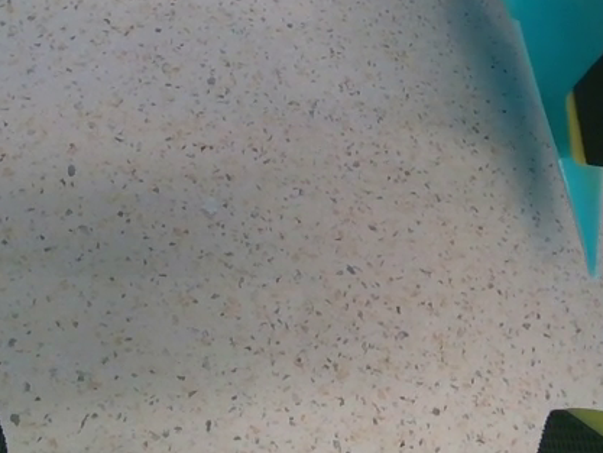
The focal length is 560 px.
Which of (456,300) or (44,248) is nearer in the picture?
(44,248)

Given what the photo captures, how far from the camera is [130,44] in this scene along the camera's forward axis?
278 mm

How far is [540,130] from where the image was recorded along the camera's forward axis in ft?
1.144

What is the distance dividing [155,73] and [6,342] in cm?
14.4

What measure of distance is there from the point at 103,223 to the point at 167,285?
3.9 centimetres

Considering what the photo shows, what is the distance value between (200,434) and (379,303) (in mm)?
102

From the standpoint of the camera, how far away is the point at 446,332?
0.276 meters

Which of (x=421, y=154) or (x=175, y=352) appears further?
(x=421, y=154)

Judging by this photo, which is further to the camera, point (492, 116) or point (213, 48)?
point (492, 116)

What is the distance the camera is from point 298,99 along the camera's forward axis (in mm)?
299

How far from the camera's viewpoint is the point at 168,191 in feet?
0.838

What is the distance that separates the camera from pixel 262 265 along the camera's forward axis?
25.7 centimetres

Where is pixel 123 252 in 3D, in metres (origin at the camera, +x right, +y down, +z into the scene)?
(-0.077, 0.011, 0.239)

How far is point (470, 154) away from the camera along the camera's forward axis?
1.062ft

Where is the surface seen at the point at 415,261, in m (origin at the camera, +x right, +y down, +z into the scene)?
(0.056, 0.017, 0.285)

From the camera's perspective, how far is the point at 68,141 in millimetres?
249

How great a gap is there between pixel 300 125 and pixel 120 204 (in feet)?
0.334

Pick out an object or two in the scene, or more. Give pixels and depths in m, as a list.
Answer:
- plane (556, 10): 0.301 m
